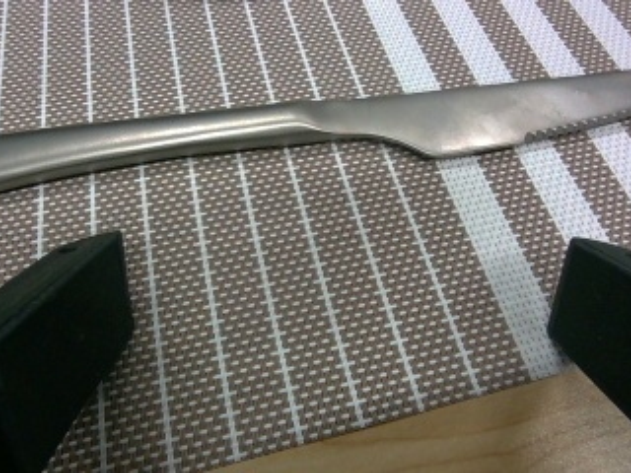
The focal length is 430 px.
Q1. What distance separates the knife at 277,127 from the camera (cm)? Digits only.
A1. 11.1

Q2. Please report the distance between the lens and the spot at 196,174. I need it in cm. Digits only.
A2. 11.0

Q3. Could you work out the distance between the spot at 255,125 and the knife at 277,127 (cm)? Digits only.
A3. 0.6

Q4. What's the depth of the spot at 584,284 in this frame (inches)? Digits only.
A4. 3.0

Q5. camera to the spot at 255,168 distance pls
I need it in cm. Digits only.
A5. 11.2

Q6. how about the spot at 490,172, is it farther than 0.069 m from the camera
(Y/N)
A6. Y

